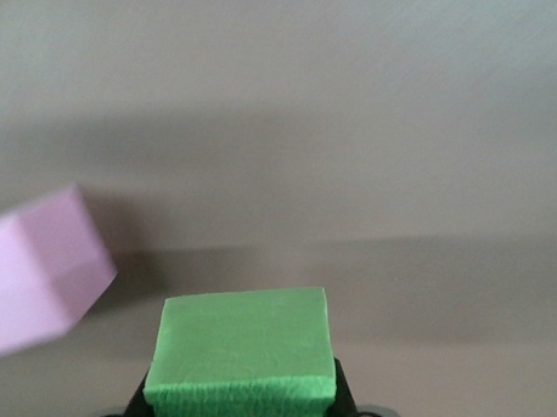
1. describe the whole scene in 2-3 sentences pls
A green block is at the bottom of the frame, with dark gripper parts on either side of it. A blurry pinkish-purple block sits at the left edge, partly cut off. The background is a plain greyish-beige surface with soft shadows.
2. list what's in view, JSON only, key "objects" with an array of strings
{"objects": ["green block", "pinkish-purple block", "dark gripper fingers", "greyish-beige surface"]}
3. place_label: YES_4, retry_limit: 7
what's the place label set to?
YES_4
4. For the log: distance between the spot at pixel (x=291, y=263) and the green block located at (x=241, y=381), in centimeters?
about 14.5 centimetres
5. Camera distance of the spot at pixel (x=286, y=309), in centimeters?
about 15.7 centimetres
